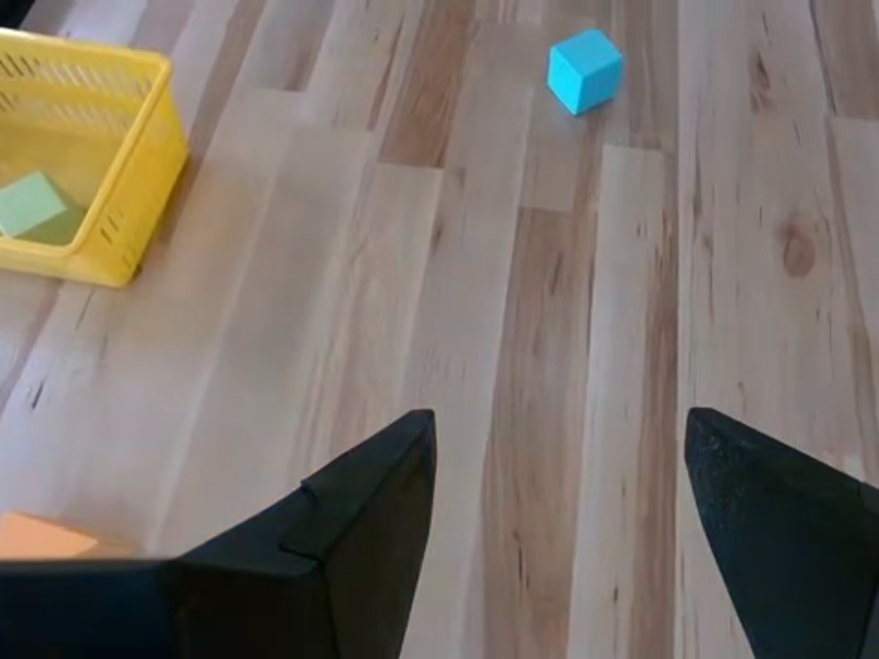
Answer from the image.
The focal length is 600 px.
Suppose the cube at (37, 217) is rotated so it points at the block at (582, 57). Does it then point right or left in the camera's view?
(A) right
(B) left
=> (A) right
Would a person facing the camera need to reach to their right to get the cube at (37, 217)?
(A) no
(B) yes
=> (B) yes
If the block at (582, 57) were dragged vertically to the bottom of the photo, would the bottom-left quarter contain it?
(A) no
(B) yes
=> (A) no
